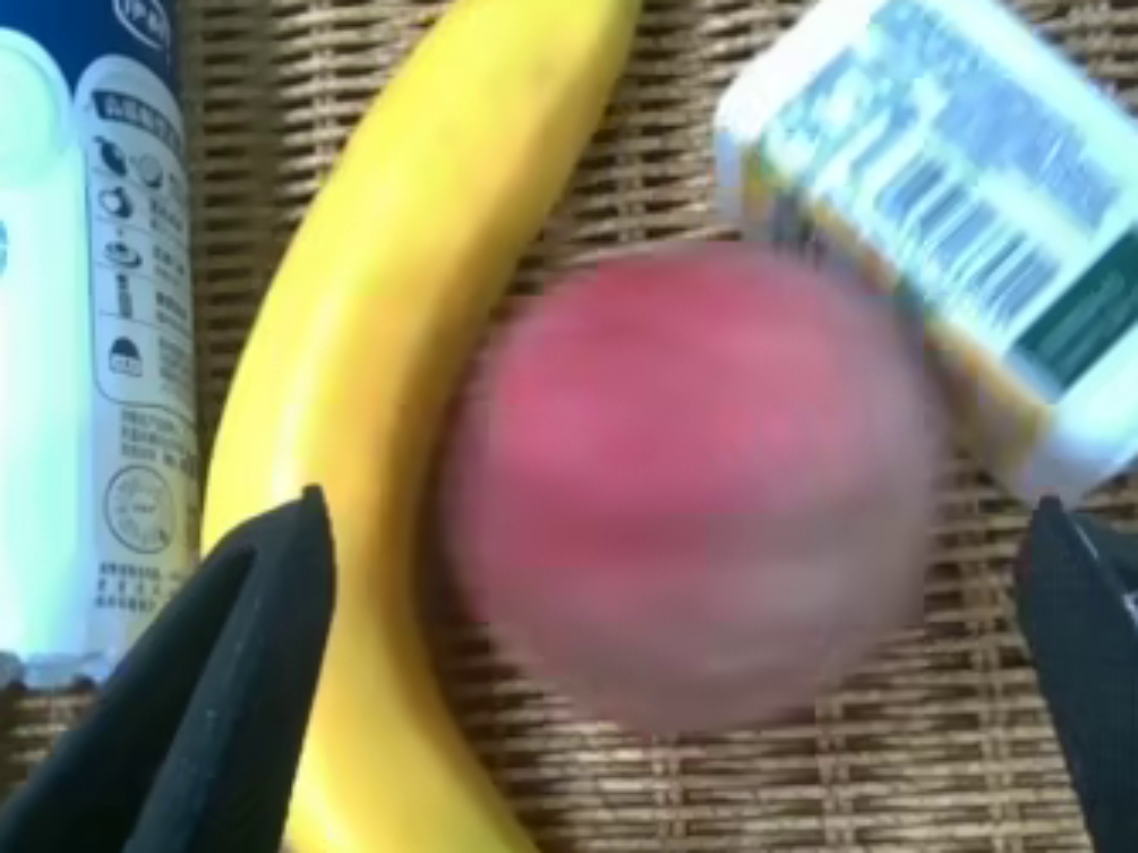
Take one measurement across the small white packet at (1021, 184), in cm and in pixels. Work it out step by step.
True size ≈ 4.1 cm
Opposite edges: (907, 304), (1108, 95)
Size in the image = √((1108 − 907)² + (304 − 95)²) = 290 px
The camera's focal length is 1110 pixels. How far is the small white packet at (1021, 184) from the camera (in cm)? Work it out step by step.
Depth = focal length × true size / size in the image = 1110 × 4.1 / 290 = 15.7 cm
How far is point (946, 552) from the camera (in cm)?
19.5
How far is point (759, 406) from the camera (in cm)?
13.6
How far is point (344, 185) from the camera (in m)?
0.184
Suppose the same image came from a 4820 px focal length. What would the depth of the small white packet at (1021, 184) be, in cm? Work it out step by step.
Depth = focal length × true size / size in the image = 4820 × 4.1 / 290 = 68.1 cm
